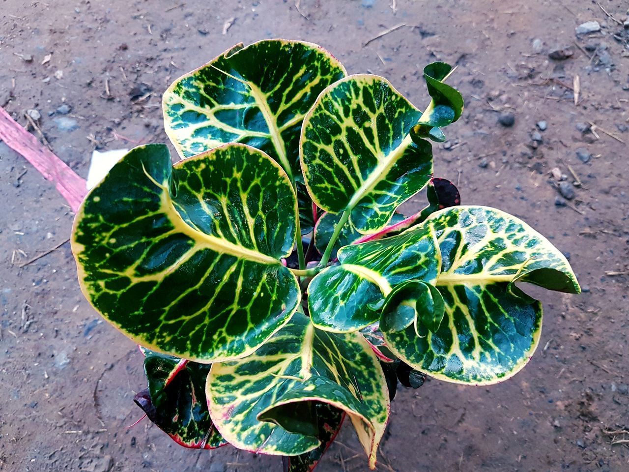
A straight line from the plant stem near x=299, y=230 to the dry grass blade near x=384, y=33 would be 28 centimetres long.
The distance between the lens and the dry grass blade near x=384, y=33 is 56 centimetres.
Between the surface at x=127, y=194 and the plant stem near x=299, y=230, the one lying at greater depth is the plant stem near x=299, y=230.
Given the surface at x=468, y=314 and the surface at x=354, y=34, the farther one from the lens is the surface at x=354, y=34.
